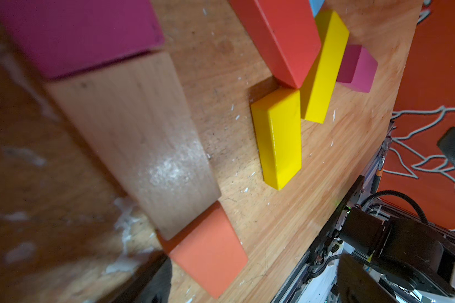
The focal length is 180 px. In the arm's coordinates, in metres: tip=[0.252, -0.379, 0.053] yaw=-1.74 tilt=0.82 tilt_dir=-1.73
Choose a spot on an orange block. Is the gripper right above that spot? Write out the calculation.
Orange block: pixel (206, 249)
Spot straight below the gripper: (231, 243)
Gap right in the image ≈ -0.015 m
Gap up in the image ≈ 0.007 m (as if seen from straight overhead; perspective puts the point's pixel below the landing spot)
Image right, in the arm's axes = (cos(yaw), sin(yaw)) = (cos(-1.74), sin(-1.74)) = (-0.168, -0.986)
Image up, in the arm's axes = (-sin(yaw), cos(yaw)) = (0.986, -0.168)
Move = gap right * image right + gap up * image up = -0.015 * (-0.168, -0.986) + 0.007 * (0.986, -0.168) = (0.009, 0.014) m
Goal = tip + move = (0.252, -0.379) + (0.009, 0.014) = (0.261, -0.365) m
Length of the move = sqrt(0.009^2 + 0.014^2) = 0.017 m
Lined up (within 0.02 m)? 0.017 < 0.02, so yes
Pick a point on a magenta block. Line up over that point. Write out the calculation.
Magenta block: pixel (358, 67)
Spot straight below the gripper: (231, 243)
Gap right in the image ≈ 0.140 m
Gap up in the image ≈ 0.082 m
Image right, in the arm's axes = (cos(yaw), sin(yaw)) = (cos(-1.74), sin(-1.74)) = (-0.168, -0.986)
Image up, in the arm's axes = (-sin(yaw), cos(yaw)) = (0.986, -0.168)
Move = gap right * image right + gap up * image up = 0.140 * (-0.168, -0.986) + 0.082 * (0.986, -0.168) = (0.057, -0.152) m
Goal = tip + move = (0.252, -0.379) + (0.057, -0.152) = (0.309, -0.531) m
Length of the move = sqrt(0.057^2 + (-0.152)^2) = 0.162 m
Lined up before moving (within 0.02 m)? 0.162 >= 0.02, so no
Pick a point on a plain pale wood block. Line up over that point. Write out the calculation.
Plain pale wood block: pixel (123, 104)
Spot straight below the gripper: (231, 243)
Gap right in the image ≈ -0.033 m
Gap up in the image ≈ 0.078 m
Image right, in the arm's axes = (cos(yaw), sin(yaw)) = (cos(-1.74), sin(-1.74)) = (-0.168, -0.986)
Image up, in the arm's axes = (-sin(yaw), cos(yaw)) = (0.986, -0.168)
Move = gap right * image right + gap up * image up = -0.033 * (-0.168, -0.986) + 0.078 * (0.986, -0.168) = (0.082, 0.019) m
Goal = tip + move = (0.252, -0.379) + (0.082, 0.019) = (0.334, -0.360) m
Length of the move = sqrt(0.082^2 + 0.019^2) = 0.084 m
Lined up before moving (within 0.02 m)? 0.084 >= 0.02, so no
